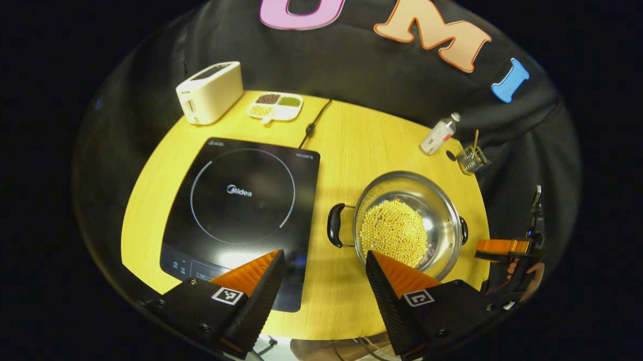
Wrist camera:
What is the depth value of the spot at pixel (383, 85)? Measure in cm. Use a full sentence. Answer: The camera sees the spot at pixel (383, 85) at a depth of 44.7cm.
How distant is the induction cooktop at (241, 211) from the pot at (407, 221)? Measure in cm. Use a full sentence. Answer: Going straight from the pot at (407, 221) to the induction cooktop at (241, 211) covers 34.2cm.
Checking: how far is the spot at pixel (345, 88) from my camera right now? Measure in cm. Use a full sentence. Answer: Measured from the camera, the spot at pixel (345, 88) is 48.7cm away.
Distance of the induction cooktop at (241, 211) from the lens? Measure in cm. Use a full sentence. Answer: Seen from the camera, the induction cooktop at (241, 211) lies at a depth of 25.6cm.
